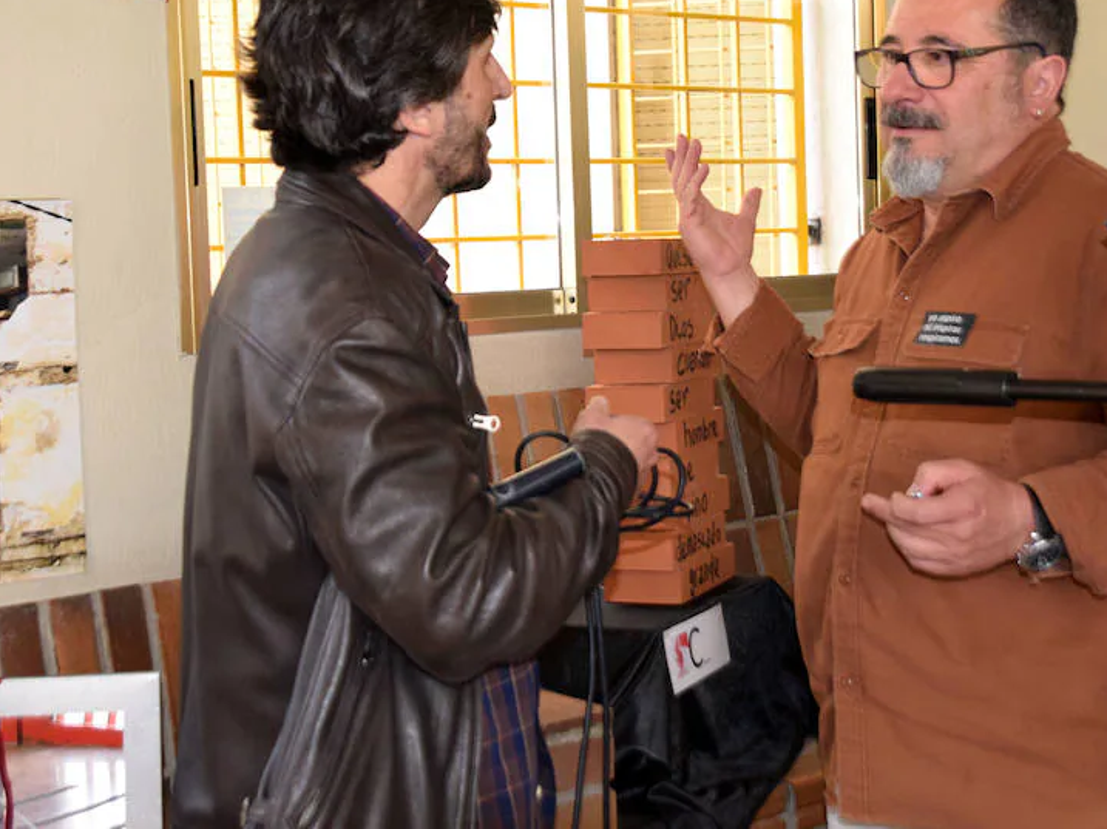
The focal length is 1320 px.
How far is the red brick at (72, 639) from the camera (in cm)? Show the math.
Endpoints: (71, 596), (79, 674)
Actual size ~ 15.2 cm
Apparent size = sqrt((79 - 71)**2 + (674 - 596)**2) = 78 px
Distance = focal length * actual size / apparent size = 1320 * 15.2 / 78 = 257.2 cm
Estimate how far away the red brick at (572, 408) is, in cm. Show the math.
Endpoints: (570, 388), (570, 434)
Actual size ~ 11.7 cm
Apparent size = 434 - 388 = 46 px
Distance = focal length * actual size / apparent size = 1320 * 11.7 / 46 = 335.7 cm
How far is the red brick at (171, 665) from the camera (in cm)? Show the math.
Endpoints: (165, 580), (174, 732)
Actual size ~ 30.9 cm
Apparent size = sqrt((174 - 165)**2 + (732 - 580)**2) = 152 px
Distance = focal length * actual size / apparent size = 1320 * 30.9 / 152 = 268.3 cm
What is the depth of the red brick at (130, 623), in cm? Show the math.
Endpoints: (121, 587), (134, 671)
Actual size ~ 16.9 cm
Apparent size = sqrt((134 - 121)**2 + (671 - 587)**2) = 85 px
Distance = focal length * actual size / apparent size = 1320 * 16.9 / 85 = 262.4 cm
